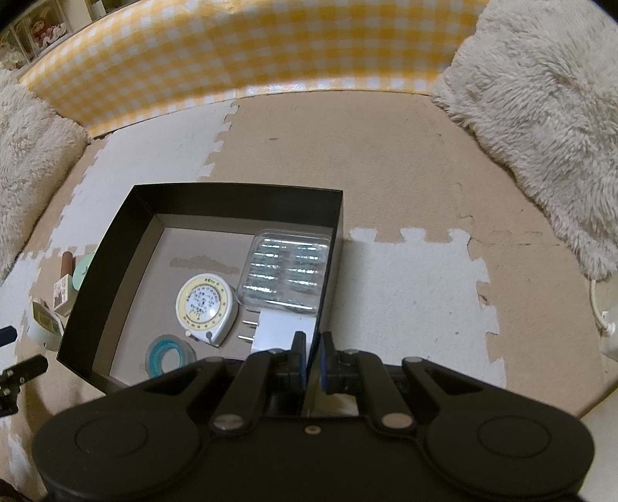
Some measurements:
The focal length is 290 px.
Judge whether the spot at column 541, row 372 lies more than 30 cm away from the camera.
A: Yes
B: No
B

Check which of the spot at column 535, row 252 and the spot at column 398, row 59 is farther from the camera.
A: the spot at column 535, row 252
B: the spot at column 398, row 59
B

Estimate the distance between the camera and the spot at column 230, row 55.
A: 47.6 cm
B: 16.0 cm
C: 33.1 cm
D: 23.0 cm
C

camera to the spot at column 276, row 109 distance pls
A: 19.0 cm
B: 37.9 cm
B

